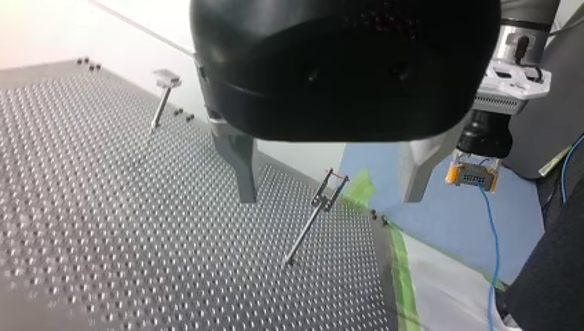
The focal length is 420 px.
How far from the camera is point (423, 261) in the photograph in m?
0.93

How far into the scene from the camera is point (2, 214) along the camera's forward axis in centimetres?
46.2

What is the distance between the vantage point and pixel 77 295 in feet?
1.37

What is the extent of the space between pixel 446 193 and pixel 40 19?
147.2cm

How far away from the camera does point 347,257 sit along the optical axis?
76.8cm

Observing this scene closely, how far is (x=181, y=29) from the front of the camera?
1.52m

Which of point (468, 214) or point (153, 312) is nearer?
point (153, 312)

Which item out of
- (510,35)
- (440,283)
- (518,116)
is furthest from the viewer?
(518,116)

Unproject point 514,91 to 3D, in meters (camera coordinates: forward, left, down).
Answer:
(0.466, -0.241, -0.096)

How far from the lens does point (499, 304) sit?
0.99 m

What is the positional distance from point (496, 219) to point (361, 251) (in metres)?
0.66

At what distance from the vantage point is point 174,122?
0.92 m

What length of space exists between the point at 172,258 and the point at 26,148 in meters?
0.27

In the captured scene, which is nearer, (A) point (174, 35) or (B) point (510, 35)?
(B) point (510, 35)

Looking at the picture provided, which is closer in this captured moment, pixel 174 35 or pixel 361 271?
pixel 361 271

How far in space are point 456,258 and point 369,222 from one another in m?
0.33

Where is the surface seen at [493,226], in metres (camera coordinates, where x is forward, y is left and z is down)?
(1.247, -0.585, 0.143)

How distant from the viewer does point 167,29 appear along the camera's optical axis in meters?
1.47

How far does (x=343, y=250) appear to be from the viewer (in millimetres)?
786

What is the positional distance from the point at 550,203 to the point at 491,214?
0.668ft

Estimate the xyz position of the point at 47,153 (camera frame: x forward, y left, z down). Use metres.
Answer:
(0.598, 0.355, -0.035)

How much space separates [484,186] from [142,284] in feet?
1.59

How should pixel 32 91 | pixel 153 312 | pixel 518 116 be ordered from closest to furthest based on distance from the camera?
pixel 153 312 → pixel 32 91 → pixel 518 116
